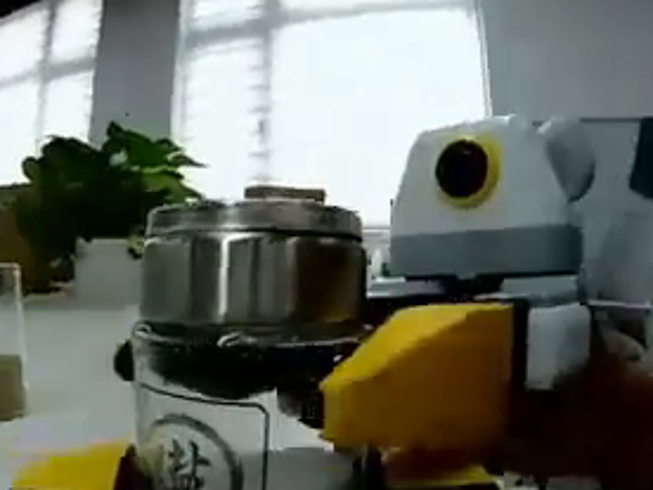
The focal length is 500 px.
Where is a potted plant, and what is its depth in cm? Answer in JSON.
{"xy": [88, 200], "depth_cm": 95.6}
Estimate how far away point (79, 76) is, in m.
3.326
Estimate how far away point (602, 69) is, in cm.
181.0
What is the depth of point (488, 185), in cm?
15.5
